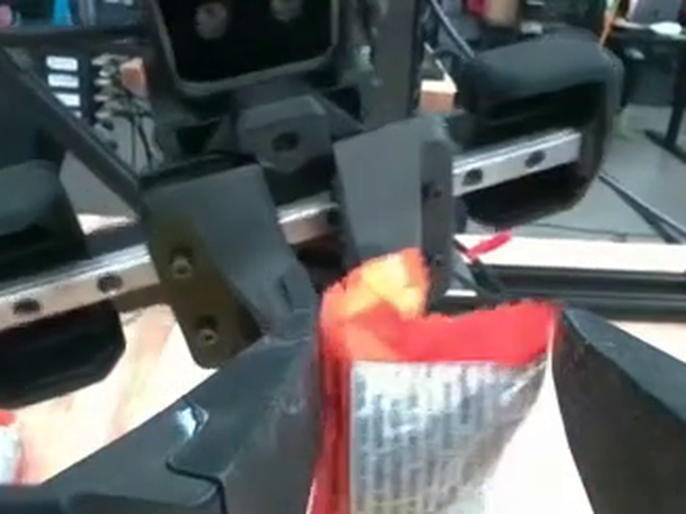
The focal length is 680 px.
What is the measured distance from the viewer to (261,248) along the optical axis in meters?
0.15

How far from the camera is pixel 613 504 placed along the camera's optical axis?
0.283ft

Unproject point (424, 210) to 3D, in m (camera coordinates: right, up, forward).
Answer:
(0.021, 0.012, 0.170)

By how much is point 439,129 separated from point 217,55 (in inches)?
2.15

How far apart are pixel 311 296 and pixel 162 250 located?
36 mm

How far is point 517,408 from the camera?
10.5 centimetres

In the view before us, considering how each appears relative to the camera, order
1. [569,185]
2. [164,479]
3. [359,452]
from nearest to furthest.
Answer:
[164,479] < [359,452] < [569,185]

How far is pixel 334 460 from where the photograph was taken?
0.11 metres

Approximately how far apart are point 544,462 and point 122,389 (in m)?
0.30

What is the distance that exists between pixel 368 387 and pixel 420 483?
1.9 centimetres

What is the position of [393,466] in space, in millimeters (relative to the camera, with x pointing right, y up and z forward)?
(8, -32, 107)

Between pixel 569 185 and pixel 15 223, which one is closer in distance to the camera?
pixel 15 223

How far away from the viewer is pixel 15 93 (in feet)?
1.78

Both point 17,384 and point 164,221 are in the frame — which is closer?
point 164,221

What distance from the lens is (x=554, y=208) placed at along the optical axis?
0.21 metres

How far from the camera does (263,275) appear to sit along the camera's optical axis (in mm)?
152

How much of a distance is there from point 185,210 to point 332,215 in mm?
40

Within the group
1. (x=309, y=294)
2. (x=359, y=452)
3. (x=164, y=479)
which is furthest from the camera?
(x=309, y=294)

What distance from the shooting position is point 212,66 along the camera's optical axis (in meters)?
0.16

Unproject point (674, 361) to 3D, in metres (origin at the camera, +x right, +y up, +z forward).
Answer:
(0.042, -0.013, 0.084)

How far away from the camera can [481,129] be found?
188 mm

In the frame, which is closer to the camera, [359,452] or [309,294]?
[359,452]

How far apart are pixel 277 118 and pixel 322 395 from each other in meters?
0.09
